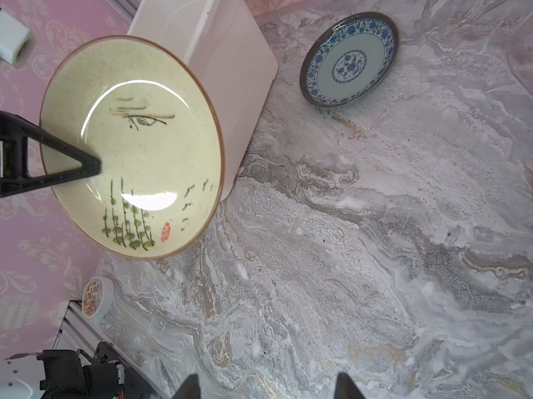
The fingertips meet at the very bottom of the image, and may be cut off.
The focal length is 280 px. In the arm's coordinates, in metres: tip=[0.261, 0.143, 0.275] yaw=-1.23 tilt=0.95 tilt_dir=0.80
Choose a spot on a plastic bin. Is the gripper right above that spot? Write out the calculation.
Plastic bin: pixel (231, 75)
Going straight down, the gripper lands at: (392, 359)
Gap right in the image ≈ -0.160 m
Gap up in the image ≈ 0.379 m
Image right, in the arm's axes = (cos(yaw), sin(yaw)) = (cos(-1.23), sin(-1.23)) = (0.334, -0.942)
Image up, in the arm's axes = (-sin(yaw), cos(yaw)) = (0.942, 0.334)
Move = gap right * image right + gap up * image up = -0.160 * (0.334, -0.942) + 0.379 * (0.942, 0.334) = (0.304, 0.277) m
Goal = tip + move = (0.261, 0.143) + (0.304, 0.277) = (0.565, 0.420) m
Length of the move = sqrt(0.304^2 + 0.277^2) = 0.411 m
Lined up (within 0.02 m)? 0.411 >= 0.02, so no
